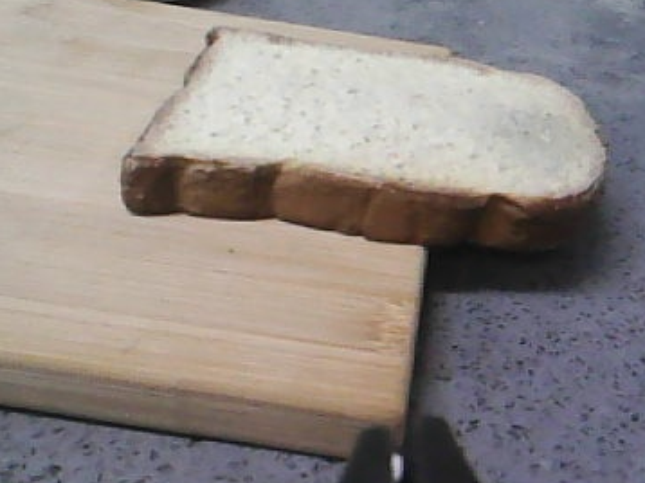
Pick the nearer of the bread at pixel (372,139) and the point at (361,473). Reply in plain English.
Between the bread at pixel (372,139) and the point at (361,473), the one that comes first in depth is the point at (361,473).
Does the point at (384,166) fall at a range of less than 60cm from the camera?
Yes
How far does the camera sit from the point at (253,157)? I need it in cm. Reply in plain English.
The point at (253,157) has a depth from the camera of 25.0cm.
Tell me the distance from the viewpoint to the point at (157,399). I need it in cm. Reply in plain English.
Seen from the camera, the point at (157,399) lies at a depth of 19.8cm.
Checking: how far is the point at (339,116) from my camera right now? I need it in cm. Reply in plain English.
The point at (339,116) sits 27.8cm from the camera.
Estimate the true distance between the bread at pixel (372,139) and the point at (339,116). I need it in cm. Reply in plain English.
The segment joining the bread at pixel (372,139) and the point at (339,116) has a length of 1.7cm.
